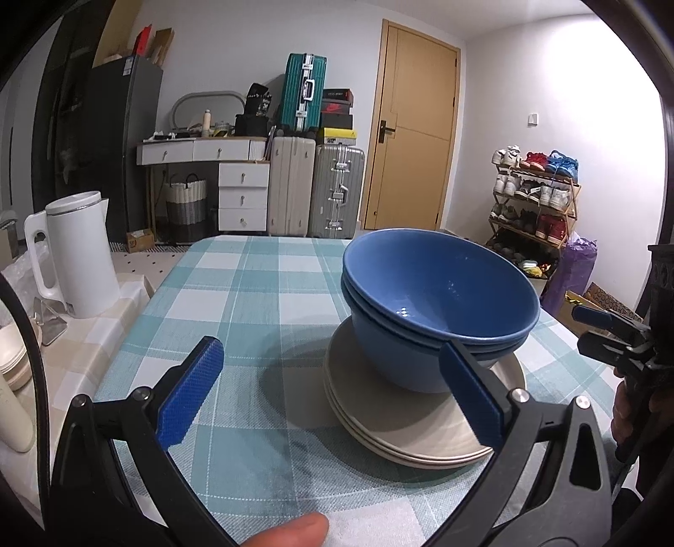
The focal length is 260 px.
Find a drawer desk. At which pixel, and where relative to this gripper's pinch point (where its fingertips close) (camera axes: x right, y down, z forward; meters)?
(227, 185), offset (-0.804, -0.639, 1.719)

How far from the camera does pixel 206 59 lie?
179.2 cm

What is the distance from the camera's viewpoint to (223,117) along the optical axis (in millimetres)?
2076

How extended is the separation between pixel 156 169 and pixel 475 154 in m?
3.338

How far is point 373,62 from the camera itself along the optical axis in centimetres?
207.7

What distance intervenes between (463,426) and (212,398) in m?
0.254

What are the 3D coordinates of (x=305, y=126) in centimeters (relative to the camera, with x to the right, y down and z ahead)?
(-19.9, -110.6, 188.6)

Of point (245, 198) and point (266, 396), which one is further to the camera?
point (245, 198)

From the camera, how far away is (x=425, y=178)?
2.770 meters

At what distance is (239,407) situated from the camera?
8.55 inches

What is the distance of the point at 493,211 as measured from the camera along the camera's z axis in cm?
194.9

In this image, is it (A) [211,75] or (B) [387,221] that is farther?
(B) [387,221]

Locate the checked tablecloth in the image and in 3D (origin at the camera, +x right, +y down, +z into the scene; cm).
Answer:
[252, 303], at (-12.5, 6.7, 39.9)

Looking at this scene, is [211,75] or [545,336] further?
[211,75]

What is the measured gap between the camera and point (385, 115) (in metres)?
2.388

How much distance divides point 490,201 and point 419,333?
2.871 m

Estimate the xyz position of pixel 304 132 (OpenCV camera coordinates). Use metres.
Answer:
(-0.210, -1.057, 1.909)

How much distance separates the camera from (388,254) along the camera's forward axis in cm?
27.8

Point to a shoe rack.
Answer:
[535, 202]

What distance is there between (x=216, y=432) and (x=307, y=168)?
198.1 cm

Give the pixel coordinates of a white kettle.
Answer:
(80, 256)
